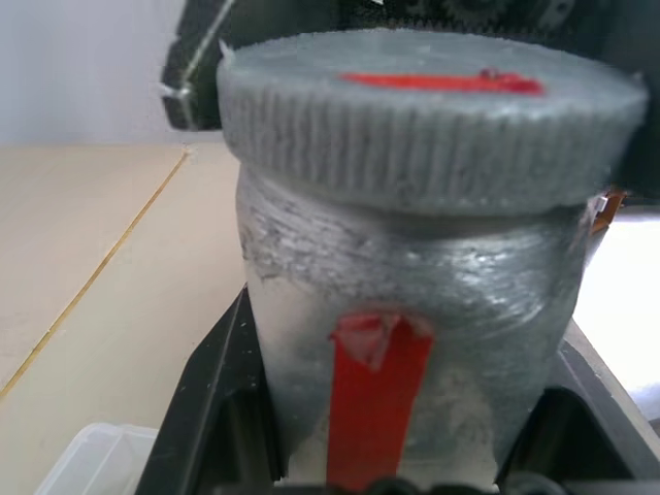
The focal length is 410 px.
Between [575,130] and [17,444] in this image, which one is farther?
[17,444]

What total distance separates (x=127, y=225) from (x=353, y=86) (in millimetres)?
403

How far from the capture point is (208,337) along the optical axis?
6.8 cm

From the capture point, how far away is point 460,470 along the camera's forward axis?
61 millimetres

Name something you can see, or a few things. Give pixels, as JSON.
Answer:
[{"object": "small clear cylindrical jar", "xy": [413, 308]}]

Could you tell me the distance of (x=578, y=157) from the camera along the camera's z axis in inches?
1.90

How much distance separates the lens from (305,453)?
63mm

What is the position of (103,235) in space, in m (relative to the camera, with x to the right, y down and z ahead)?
(-0.215, -0.013, 0.382)

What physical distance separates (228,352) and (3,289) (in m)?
0.35

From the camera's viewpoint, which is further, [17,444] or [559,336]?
[17,444]

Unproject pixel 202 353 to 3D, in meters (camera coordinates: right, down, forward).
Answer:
(-0.020, 0.017, 0.065)

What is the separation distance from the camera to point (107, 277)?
33.0cm

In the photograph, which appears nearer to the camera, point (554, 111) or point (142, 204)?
point (554, 111)

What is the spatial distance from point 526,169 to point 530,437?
4.3 cm

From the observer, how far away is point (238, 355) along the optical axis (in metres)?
0.06

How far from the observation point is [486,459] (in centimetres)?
6.1

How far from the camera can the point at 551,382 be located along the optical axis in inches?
2.35
